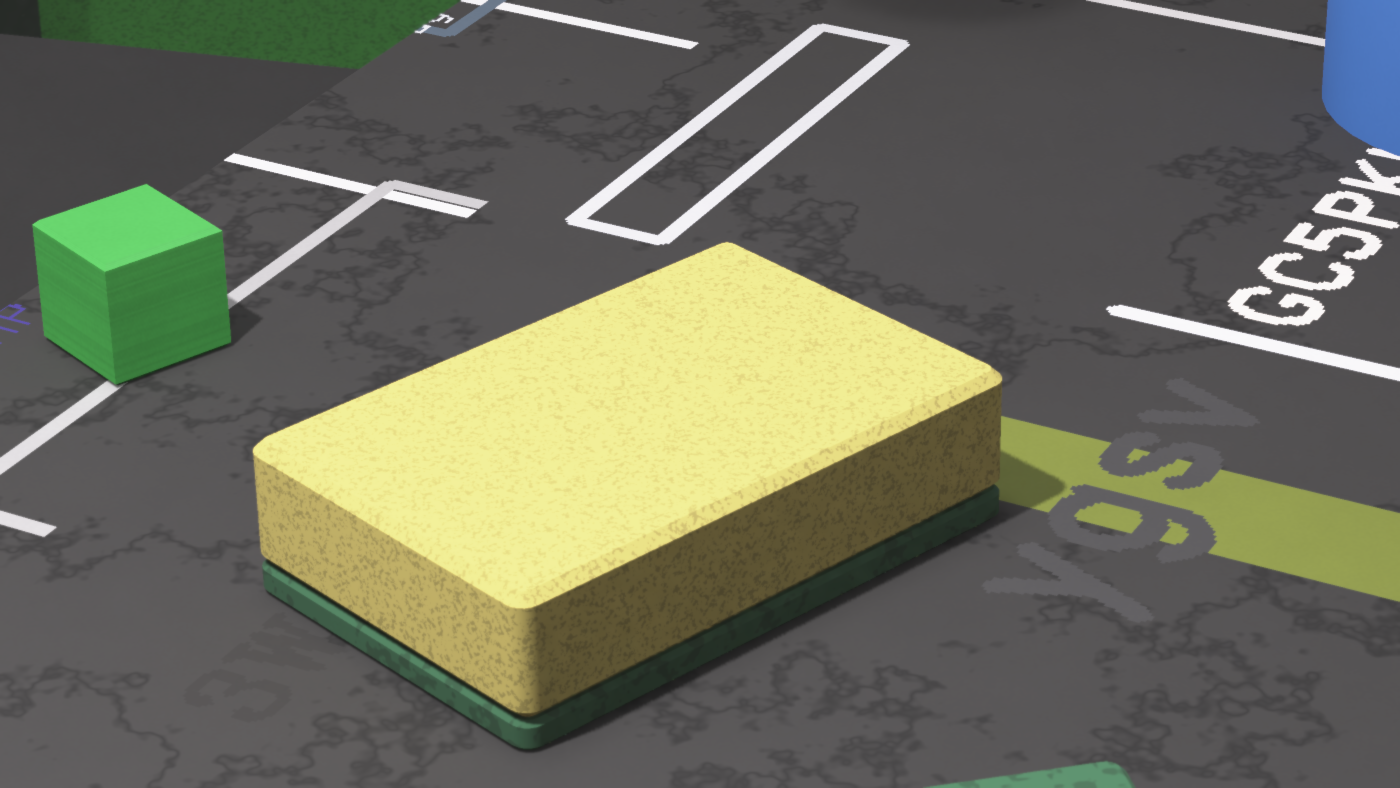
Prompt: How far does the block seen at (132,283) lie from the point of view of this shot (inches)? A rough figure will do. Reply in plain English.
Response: It's 30 in away.

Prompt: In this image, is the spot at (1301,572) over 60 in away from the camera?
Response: no

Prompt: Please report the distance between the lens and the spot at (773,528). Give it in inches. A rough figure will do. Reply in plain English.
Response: Somewhere near 27 in.

